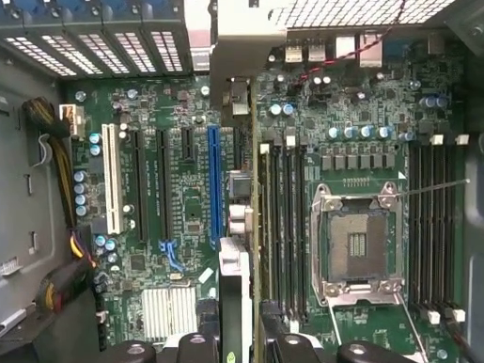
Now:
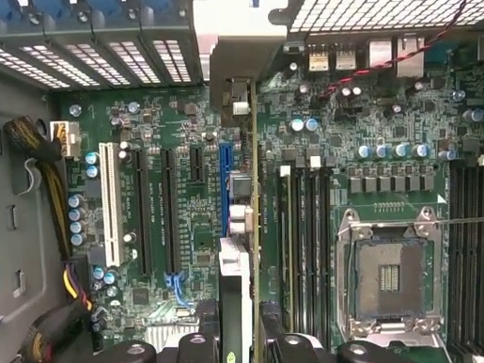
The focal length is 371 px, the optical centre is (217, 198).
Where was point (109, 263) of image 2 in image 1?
[110, 231]
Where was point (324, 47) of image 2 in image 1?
[298, 42]
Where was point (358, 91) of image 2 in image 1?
[328, 80]
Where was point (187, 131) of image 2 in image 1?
[179, 115]
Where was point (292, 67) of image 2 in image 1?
[271, 59]
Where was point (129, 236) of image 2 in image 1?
[128, 207]
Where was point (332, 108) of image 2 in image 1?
[306, 95]
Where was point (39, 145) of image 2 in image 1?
[52, 121]
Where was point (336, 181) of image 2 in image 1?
[310, 159]
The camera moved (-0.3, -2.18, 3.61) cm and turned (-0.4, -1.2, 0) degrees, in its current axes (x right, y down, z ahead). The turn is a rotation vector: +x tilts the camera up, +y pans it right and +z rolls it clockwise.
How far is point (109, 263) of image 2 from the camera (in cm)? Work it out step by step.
Match in image 1: (110, 231)
Lens distortion: small
Corrected for the turn = (110, 231) rotated by (0.4, 1.2, 0) degrees = (118, 228)
Disparity in y = 228 - 263 = -35 px
Pixels from centre = 228 - 198 = 30 px
Depth = (focal length * move down - pixels from centre * move ahead) / disparity = (371 * (-2.18) - 30 * 3.61) / (-35) = (-808.78 - 108.3) / (-35) = -917.08 / (-35) = 26.2 cm
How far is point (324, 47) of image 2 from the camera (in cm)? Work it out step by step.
Match in image 1: (298, 42)
Lens distortion: small
Corrected for the turn = (298, 42) rotated by (0.4, 1.2, 0) degrees = (306, 38)
Disparity in x = 306 - 324 = -18 px
Pixels from centre = 306 - 217 = 89 px
Depth = (focal length * move right - pixels from centre * move ahead) / disparity = (371 * (-0.3) - 89 * 3.61) / (-18) = (-111.3 - 321.29) / (-18) = -432.59 / (-18) = 24.0 cm
